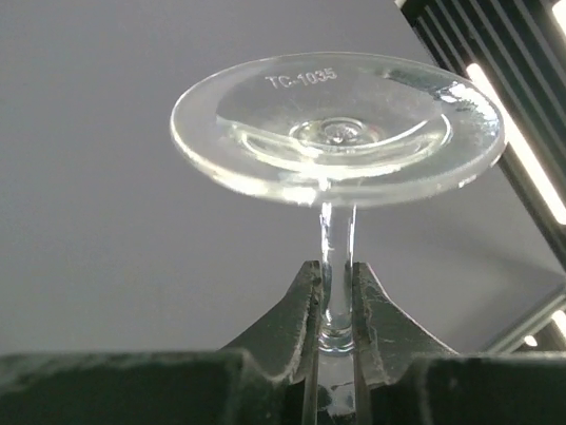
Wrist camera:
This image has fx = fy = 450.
So is point (10,40) further from the camera than 100 cm, would you say?

Nope

how far away is point (229,219) from point (11,310)

37.5 cm

Based on this photo, what's the distance between point (519,157) and point (364,0)?

232.2 cm

how far between point (10,40) and point (519,108)

247.4 cm

